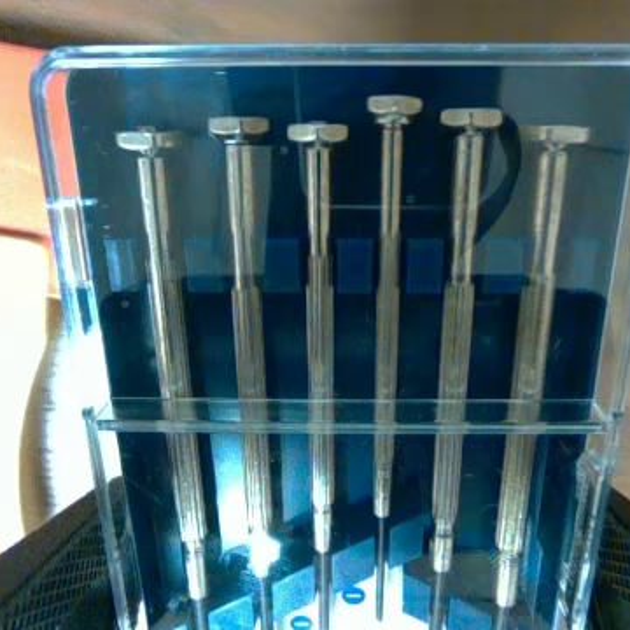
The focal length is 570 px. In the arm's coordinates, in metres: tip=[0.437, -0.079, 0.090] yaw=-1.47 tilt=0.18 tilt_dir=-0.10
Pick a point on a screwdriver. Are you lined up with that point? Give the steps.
Screwdriver: pixel (553, 137)
Going straight down, the gripper lands at: (343, 521)
Gap right in the image ≈ 0.023 m
Gap up in the image ≈ 0.061 m
Image right, in the arm's axes = (cos(yaw), sin(yaw)) = (cos(-1.47), sin(-1.47)) = (0.101, -0.995)
Image up, in the arm's axes = (-sin(yaw), cos(yaw)) = (0.995, 0.101)
Move = gap right × image right + gap up × image up = 0.023 × (0.101, -0.995) + 0.061 × (0.995, 0.101) = (0.063, -0.017) m
New position = tip + move = (0.437, -0.079) + (0.063, -0.017) = (0.500, -0.096) m
Length of the move = √(0.063² + (-0.017)²) = 0.065 m
Lined up (within 0.02 m)? 0.065 ≥ 0.02, so no
